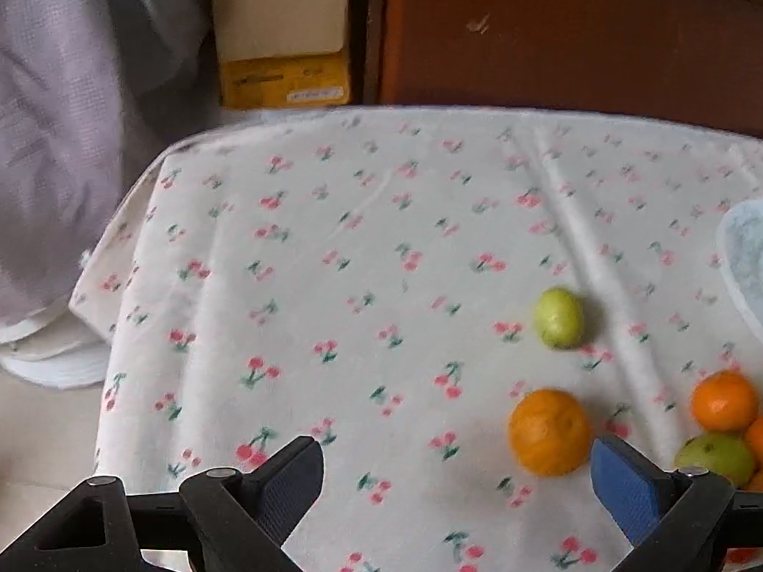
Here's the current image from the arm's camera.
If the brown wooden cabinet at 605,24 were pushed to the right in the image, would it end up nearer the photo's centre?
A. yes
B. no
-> B
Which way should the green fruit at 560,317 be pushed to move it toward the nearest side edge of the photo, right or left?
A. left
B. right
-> B
